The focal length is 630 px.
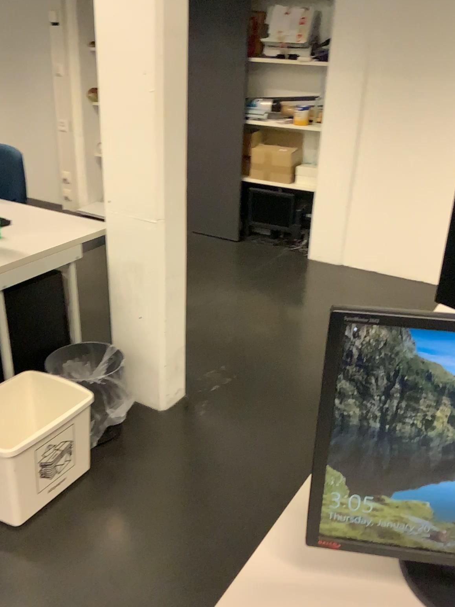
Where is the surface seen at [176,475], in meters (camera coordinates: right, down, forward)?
(-0.19, 0.62, 2.25)

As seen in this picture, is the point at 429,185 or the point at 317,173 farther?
the point at 317,173

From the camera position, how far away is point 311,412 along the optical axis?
265 centimetres

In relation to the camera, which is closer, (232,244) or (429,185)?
(429,185)

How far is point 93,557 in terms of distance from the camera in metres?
1.88

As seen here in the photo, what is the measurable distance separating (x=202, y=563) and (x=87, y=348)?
976 mm

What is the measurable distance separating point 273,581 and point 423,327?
1.46 ft

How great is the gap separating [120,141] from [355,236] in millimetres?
2355

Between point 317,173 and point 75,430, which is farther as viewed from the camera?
point 317,173

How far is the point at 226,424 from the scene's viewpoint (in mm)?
2548

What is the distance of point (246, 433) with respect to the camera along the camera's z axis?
98.3 inches

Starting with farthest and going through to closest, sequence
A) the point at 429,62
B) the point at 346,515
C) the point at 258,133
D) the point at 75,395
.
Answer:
1. the point at 258,133
2. the point at 429,62
3. the point at 75,395
4. the point at 346,515

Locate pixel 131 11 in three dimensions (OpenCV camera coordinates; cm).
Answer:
(-31, -95, 205)

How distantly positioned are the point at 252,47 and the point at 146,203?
242 centimetres

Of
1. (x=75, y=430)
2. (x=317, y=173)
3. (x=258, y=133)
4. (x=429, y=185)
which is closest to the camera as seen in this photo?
(x=75, y=430)

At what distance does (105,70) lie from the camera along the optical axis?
2108 millimetres

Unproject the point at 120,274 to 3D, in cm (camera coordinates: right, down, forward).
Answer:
(-41, -11, 239)

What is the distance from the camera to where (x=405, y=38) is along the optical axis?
11.9 feet

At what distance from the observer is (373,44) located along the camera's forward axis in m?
3.73

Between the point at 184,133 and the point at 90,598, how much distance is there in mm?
3265

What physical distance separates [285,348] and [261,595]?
2285 millimetres

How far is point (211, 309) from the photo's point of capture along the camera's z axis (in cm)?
355

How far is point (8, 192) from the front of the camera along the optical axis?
9.75ft
